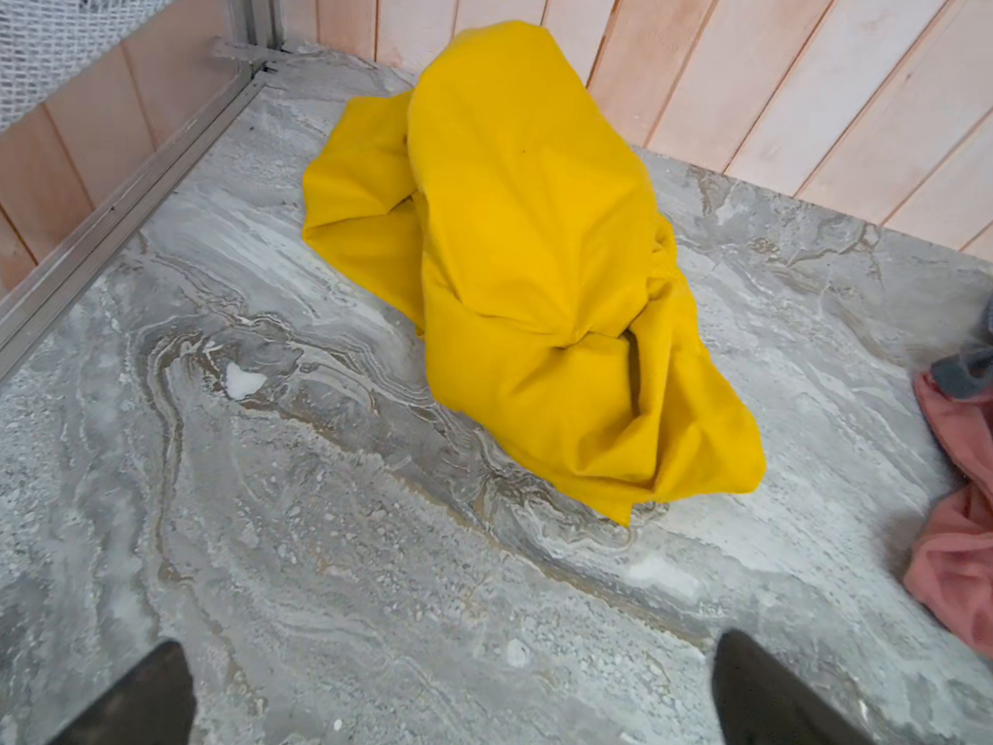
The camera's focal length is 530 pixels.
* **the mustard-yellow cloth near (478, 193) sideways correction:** 16 mm right
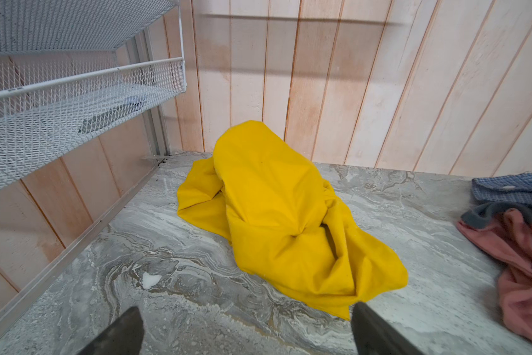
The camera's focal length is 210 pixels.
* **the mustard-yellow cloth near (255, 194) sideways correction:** 13 mm right
